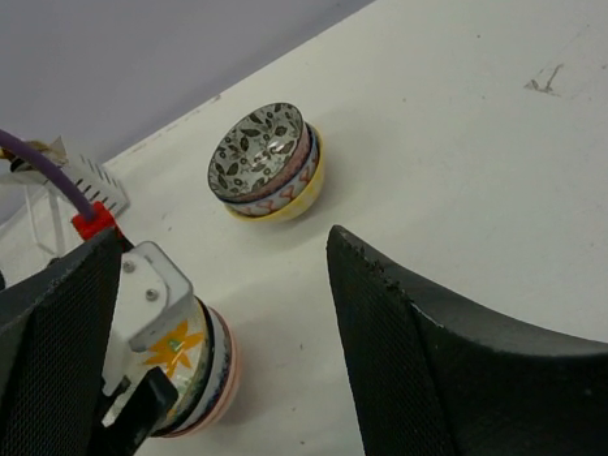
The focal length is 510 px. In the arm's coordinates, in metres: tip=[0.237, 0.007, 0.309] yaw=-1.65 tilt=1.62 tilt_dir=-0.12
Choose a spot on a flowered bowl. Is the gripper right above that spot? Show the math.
Flowered bowl: at (263, 151)
Going straight down, the gripper lands at: (497, 451)
Error right in the picture ≈ -0.127 m
Error up in the picture ≈ 0.301 m
Picture right, in the arm's axes = (cos(yaw), sin(yaw)) = (cos(-1.65), sin(-1.65)) = (-0.079, -0.997)
Picture up, in the arm's axes = (-sin(yaw), cos(yaw)) = (0.997, -0.079)
Move = error right * picture right + error up * picture up = -0.127 * (-0.079, -0.997) + 0.301 * (0.997, -0.079) = (0.310, 0.103) m
Goal = tip + move = (0.237, 0.007) + (0.310, 0.103) = (0.547, 0.110) m
Length of the move = sqrt(0.310^2 + 0.103^2) = 0.327 m
Lined up (within 0.02 m)? 0.327 >= 0.02, so no
